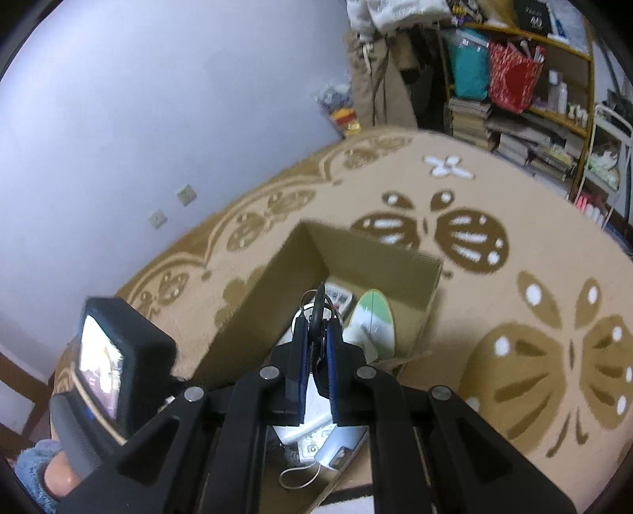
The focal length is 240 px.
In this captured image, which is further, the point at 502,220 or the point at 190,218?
the point at 190,218

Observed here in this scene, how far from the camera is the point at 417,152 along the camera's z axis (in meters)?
0.442

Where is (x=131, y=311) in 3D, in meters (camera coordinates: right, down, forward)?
(-0.107, 0.028, 0.111)

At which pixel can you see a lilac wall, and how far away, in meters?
(158,99), 0.742 meters

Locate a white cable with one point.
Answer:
(300, 475)

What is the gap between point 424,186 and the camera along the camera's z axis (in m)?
0.365

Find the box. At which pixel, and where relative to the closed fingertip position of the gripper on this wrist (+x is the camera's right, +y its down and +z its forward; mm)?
(356,253), offset (39, -46, 107)

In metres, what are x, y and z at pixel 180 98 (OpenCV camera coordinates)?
(-0.614, -0.751, 0.798)

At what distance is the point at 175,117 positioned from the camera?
2.762 feet

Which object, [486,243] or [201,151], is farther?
[201,151]

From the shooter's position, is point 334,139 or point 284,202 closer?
point 284,202

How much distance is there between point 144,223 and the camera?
1.041 m

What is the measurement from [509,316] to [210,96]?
4.184ft

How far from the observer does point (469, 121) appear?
78.5cm

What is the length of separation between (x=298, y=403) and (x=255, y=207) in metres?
0.471

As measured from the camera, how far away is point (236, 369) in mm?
218

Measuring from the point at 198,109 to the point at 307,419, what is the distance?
1.218m

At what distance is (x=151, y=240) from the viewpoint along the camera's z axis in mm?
1110

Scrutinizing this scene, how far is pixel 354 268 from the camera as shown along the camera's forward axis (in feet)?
0.865

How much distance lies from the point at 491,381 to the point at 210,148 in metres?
1.285
